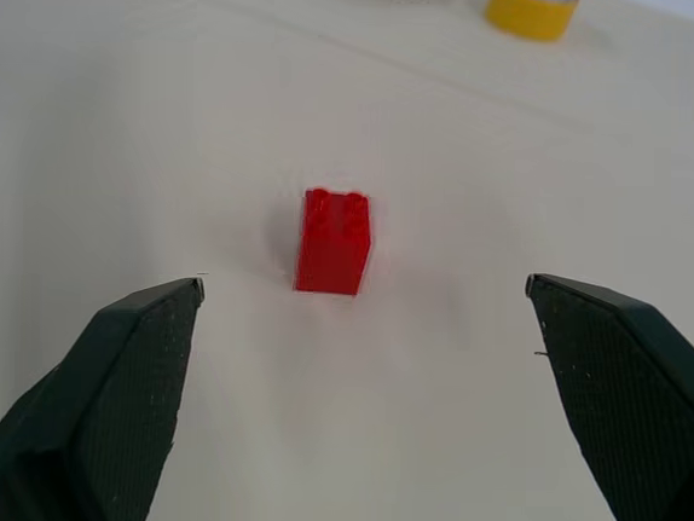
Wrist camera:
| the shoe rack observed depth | Shoe rack not visible. |
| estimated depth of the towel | No towel in view. |
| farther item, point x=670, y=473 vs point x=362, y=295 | Point x=362, y=295. |
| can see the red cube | Yes. |
